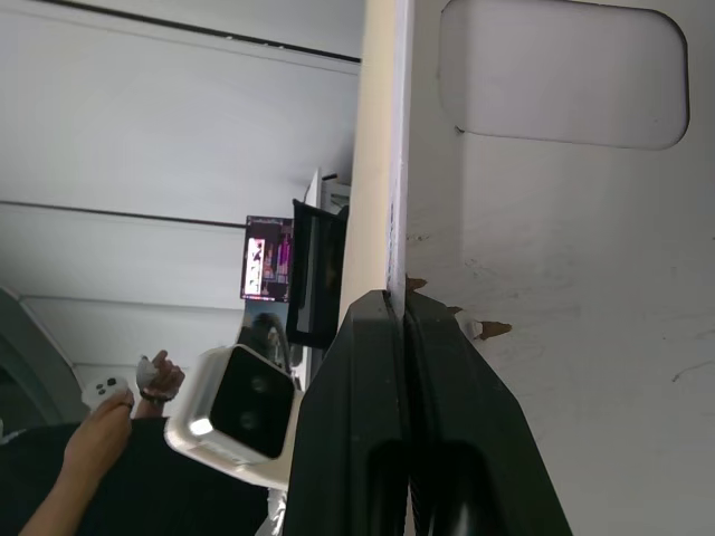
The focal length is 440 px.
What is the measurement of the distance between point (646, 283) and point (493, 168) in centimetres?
4.9

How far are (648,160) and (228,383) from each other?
0.171 meters

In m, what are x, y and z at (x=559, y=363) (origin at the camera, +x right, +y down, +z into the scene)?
(0.051, 0.024, 0.108)

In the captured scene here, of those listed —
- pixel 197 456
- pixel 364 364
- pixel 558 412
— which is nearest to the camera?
pixel 364 364

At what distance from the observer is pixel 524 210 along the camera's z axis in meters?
0.111

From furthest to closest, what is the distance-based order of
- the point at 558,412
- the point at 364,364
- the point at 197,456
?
1. the point at 197,456
2. the point at 558,412
3. the point at 364,364

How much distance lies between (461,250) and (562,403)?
4.5 cm

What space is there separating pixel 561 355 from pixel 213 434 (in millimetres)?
136

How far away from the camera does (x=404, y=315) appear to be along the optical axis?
0.270 ft

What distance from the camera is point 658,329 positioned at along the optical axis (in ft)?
0.364

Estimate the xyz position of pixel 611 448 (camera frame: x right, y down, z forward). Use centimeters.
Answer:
(6.4, 4.4, 10.7)

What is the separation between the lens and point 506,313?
0.356ft

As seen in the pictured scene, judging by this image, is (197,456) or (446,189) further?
(197,456)

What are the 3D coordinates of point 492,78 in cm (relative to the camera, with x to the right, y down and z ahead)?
(3.6, -4.9, 11.3)

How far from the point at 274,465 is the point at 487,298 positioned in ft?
0.447

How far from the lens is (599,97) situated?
116mm

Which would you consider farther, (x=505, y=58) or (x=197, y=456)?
(x=197, y=456)

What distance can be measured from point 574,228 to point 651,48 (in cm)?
5.6

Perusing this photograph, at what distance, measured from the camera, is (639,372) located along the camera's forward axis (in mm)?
109

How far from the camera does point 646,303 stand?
0.111 m

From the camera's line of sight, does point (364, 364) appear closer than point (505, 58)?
Yes

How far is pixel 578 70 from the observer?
0.380ft

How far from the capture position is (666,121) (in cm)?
11.8
